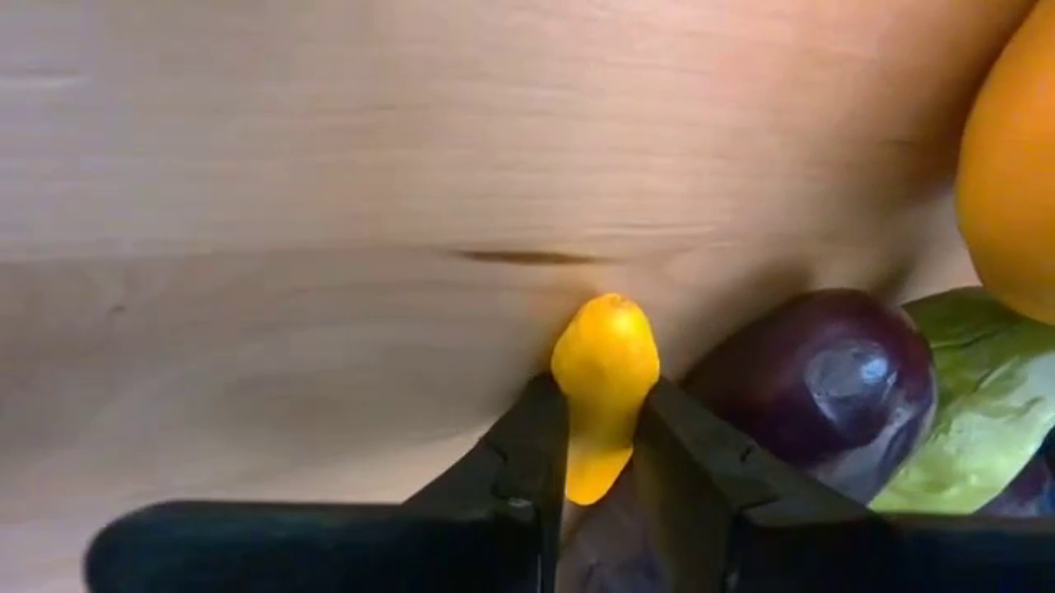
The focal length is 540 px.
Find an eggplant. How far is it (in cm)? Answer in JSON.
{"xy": [815, 379], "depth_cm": 10.3}
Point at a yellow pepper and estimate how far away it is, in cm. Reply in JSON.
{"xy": [605, 353], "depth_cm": 9.4}
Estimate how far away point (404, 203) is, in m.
0.071
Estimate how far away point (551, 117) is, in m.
0.070
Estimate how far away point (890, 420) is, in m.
0.103
